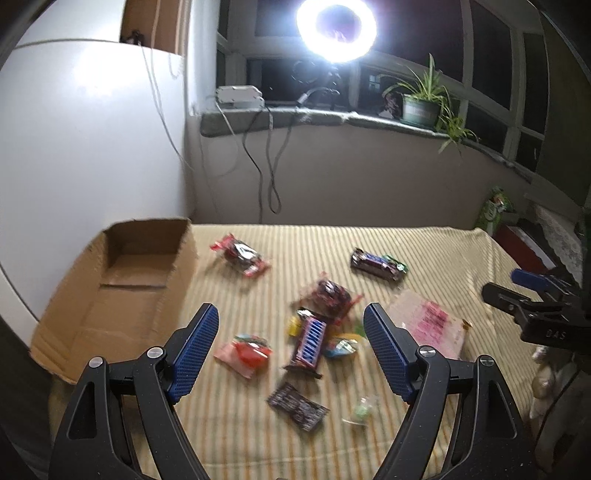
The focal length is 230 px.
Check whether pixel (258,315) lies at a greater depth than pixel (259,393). yes
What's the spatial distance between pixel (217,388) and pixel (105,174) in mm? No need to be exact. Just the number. 371
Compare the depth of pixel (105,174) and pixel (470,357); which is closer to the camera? pixel (470,357)
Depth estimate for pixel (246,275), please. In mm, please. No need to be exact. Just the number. 310
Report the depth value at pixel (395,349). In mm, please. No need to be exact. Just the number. 75
